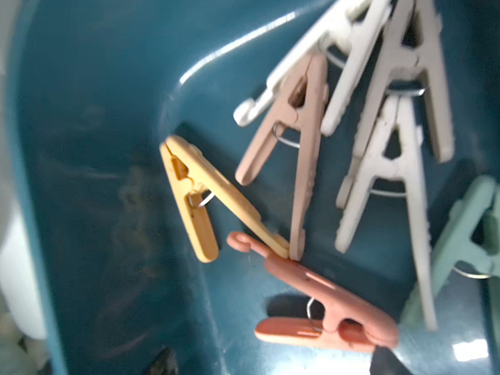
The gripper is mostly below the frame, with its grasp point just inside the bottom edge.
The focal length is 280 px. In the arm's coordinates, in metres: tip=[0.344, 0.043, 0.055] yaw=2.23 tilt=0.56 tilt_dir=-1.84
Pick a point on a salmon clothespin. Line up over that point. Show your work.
Salmon clothespin: at (326, 319)
Spot straight below the gripper: (294, 324)
Gap right in the picture ≈ 0.014 m
Gap up in the picture ≈ 0.005 m
Picture right, in the arm's axes = (cos(yaw), sin(yaw)) = (cos(2.23), sin(2.23)) = (-0.612, 0.790)
Picture up, in the arm's axes = (-sin(yaw), cos(yaw)) = (-0.790, -0.612)
Move = gap right × picture right + gap up × picture up = 0.014 × (-0.612, 0.790) + 0.005 × (-0.790, -0.612) = (-0.013, 0.008) m
Goal = tip + move = (0.344, 0.043) + (-0.013, 0.008) = (0.331, 0.051) m
Length of the move = √((-0.013)² + 0.008²) = 0.015 m
Lined up before the move (within 0.02 m)? 0.015 < 0.02, so yes
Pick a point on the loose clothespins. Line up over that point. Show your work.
Loose clothespins: at (385, 130)
Spot straight below the gripper: (294, 324)
Gap right in the picture ≈ 0.035 m
Gap up in the picture ≈ 0.075 m
Picture right, in the arm's axes = (cos(yaw), sin(yaw)) = (cos(2.23), sin(2.23)) = (-0.612, 0.790)
Picture up, in the arm's axes = (-sin(yaw), cos(yaw)) = (-0.790, -0.612)
Move = gap right × picture right + gap up × picture up = 0.035 × (-0.612, 0.790) + 0.075 × (-0.790, -0.612) = (-0.081, -0.018) m
Goal = tip + move = (0.344, 0.043) + (-0.081, -0.018) = (0.263, 0.025) m
Length of the move = √((-0.081)² + (-0.018)²) = 0.083 m
Lined up before the move (within 0.02 m)? 0.083 ≥ 0.02, so no
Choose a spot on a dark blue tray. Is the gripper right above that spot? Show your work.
Dark blue tray: at (94, 130)
Spot straight below the gripper: (294, 324)
Gap right in the picture ≈ -0.080 m
Gap up in the picture ≈ 0.077 m
Picture right, in the arm's axes = (cos(yaw), sin(yaw)) = (cos(2.23), sin(2.23)) = (-0.612, 0.790)
Picture up, in the arm's axes = (-sin(yaw), cos(yaw)) = (-0.790, -0.612)
Move = gap right × picture right + gap up × picture up = -0.080 × (-0.612, 0.790) + 0.077 × (-0.790, -0.612) = (-0.012, -0.110) m
Goal = tip + move = (0.344, 0.043) + (-0.012, -0.110) = (0.332, -0.067) m
Length of the move = √((-0.012)² + (-0.110)²) = 0.111 m
Lined up (within 0.02 m)? 0.111 ≥ 0.02, so no
